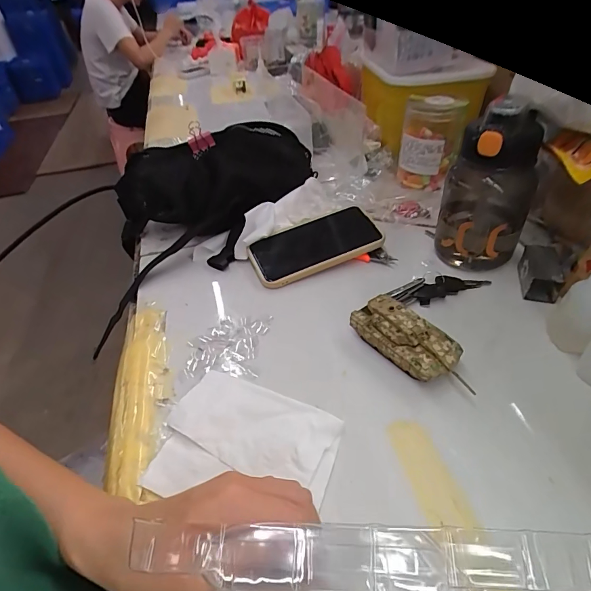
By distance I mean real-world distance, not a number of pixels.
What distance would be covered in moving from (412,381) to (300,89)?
0.61m

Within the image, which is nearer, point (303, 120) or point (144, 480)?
point (144, 480)

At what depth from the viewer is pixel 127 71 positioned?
158.9cm

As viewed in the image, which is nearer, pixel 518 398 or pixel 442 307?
pixel 518 398

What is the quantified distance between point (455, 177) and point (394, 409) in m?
0.26

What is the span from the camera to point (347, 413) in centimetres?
31.3

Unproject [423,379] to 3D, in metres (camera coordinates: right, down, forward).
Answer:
(0.107, 0.070, 0.323)

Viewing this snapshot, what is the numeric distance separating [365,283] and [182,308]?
20.8cm

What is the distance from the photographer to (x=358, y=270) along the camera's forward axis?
0.46m

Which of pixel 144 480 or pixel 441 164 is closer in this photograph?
pixel 144 480

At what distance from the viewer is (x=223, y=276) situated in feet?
1.54

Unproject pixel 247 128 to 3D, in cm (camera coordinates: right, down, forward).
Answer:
(-6.7, -23.4, 53.8)

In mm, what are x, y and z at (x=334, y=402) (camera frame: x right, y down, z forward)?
(33, 90, 321)

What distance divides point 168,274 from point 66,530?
1.023 ft

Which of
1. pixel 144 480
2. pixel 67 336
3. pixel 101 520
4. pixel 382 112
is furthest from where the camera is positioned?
pixel 67 336

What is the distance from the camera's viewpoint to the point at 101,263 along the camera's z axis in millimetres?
1446

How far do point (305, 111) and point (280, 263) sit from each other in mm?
454

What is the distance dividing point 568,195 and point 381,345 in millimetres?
254

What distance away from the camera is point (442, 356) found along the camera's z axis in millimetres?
330

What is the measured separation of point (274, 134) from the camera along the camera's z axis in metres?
0.56

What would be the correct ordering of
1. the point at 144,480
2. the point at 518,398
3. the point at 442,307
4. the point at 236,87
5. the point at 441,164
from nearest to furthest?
the point at 144,480
the point at 518,398
the point at 442,307
the point at 441,164
the point at 236,87

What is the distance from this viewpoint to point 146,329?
16.20 inches

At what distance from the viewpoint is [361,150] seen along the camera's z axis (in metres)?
0.68
